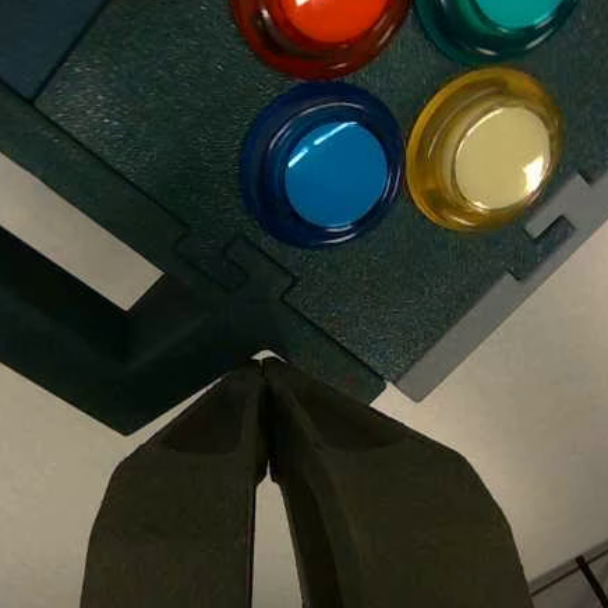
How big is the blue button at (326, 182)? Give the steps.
Real size ≈ 2.0 cm
Endpoints: (297, 212), (374, 135)
Size in pixels = √((374 - 297)² + (212 - 135)²) = 109 px
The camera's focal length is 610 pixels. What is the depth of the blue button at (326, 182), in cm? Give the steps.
Distance = focal length · real size / size in pixels = 610 · 2.0 / 109 = 11.2 cm
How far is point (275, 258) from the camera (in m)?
0.126
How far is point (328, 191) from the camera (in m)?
0.114
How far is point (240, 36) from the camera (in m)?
0.107
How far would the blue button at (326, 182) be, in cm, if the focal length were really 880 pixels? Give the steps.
Distance = focal length · real size / size in pixels = 880 · 2.0 / 109 = 16.1 cm
